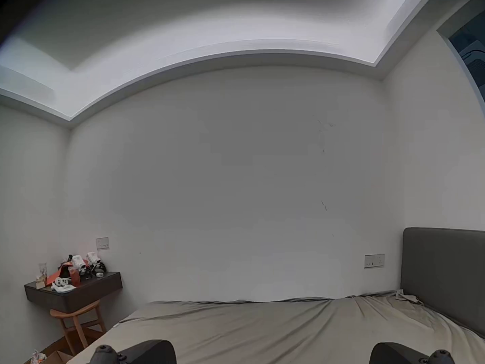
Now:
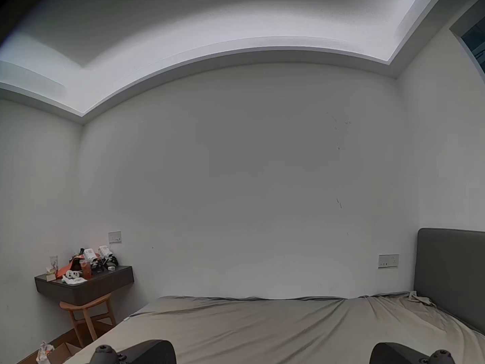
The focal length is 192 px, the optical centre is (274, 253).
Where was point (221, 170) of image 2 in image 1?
[207, 174]
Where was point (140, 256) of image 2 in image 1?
[128, 261]
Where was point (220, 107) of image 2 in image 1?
[206, 111]
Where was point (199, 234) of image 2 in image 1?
[186, 239]
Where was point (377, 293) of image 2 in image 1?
[364, 293]
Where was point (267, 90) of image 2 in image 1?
[253, 94]
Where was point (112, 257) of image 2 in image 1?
[100, 263]
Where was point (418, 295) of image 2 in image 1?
[405, 293]
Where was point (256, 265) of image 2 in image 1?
[243, 268]
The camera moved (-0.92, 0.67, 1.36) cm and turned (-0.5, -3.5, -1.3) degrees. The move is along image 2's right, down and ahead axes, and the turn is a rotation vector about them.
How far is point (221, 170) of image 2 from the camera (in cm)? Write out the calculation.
Same point in image 1: (207, 174)
Lens distortion: too large to triangulate
Depth by eye: about 117.6 cm
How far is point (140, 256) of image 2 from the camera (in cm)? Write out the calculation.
Same point in image 1: (128, 261)
Lens distortion: too large to triangulate
Depth by eye: about 128.9 cm
